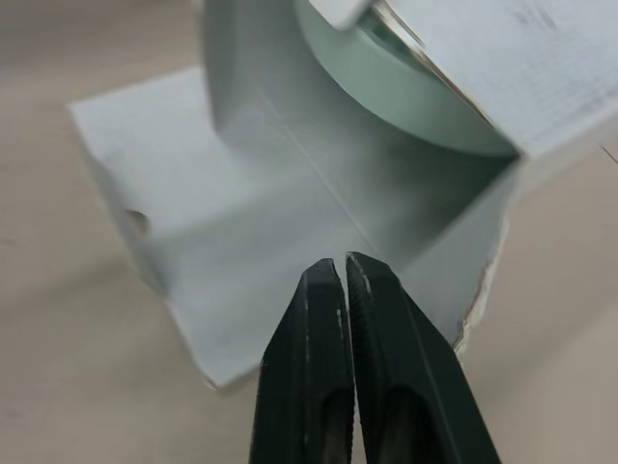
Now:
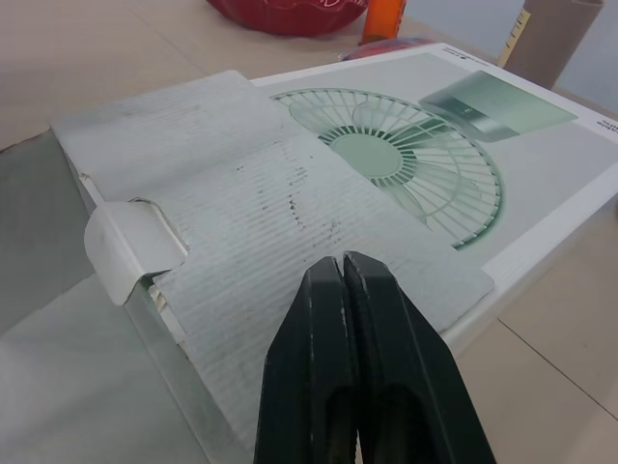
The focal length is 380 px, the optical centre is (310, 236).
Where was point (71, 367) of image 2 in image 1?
[221, 128]
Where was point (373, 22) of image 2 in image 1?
out of view
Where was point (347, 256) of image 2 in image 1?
on the gripper
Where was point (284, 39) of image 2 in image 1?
out of view
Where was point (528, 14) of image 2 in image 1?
out of view
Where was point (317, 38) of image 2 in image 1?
out of view
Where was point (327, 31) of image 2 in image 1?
out of view
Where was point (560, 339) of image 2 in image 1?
out of view
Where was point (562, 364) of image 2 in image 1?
out of view
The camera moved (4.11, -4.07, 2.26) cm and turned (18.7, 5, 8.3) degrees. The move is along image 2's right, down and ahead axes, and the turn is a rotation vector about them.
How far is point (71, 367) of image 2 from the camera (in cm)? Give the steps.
Same point in image 1: (221, 128)
Lens distortion: small
Corrected for the turn = (221, 128) rotated by (-18.7, -5, -8.3) degrees = (183, 270)
Shift in x = 183 − 71 = 112 px
Pixels from centre = 183 − 310 = -127 px
Depth = (focal length × move right − pixels from centre × move ahead) ÷ shift = (380 × 4.11 − (-127) × 2.26) ÷ 112 = (1561.8 − (-287.02)) ÷ 112 = 1848.82 ÷ 112 = 16.5 cm
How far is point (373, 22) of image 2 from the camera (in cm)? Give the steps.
Same point in image 1: out of view, so can't triangulate
Depth by eye ≈ 48.7 cm
